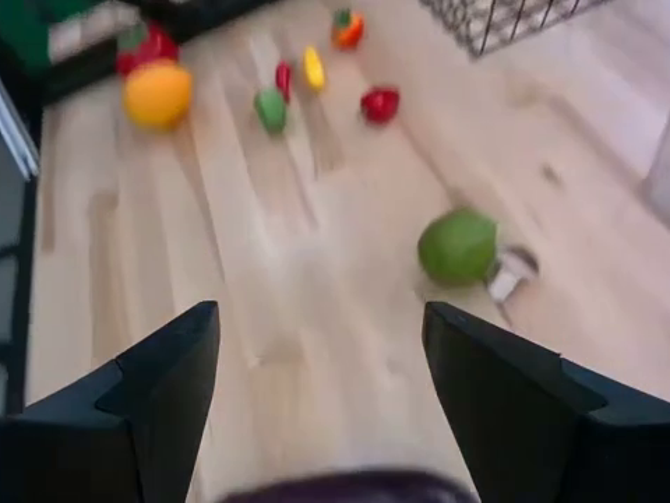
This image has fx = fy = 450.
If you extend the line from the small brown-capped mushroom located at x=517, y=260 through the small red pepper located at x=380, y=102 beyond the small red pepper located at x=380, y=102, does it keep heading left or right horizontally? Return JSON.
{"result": "left"}
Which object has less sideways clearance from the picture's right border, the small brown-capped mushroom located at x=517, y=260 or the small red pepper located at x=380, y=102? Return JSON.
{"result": "the small brown-capped mushroom"}
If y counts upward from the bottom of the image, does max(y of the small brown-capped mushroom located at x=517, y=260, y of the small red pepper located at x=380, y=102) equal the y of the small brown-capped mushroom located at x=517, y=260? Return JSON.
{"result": "no"}
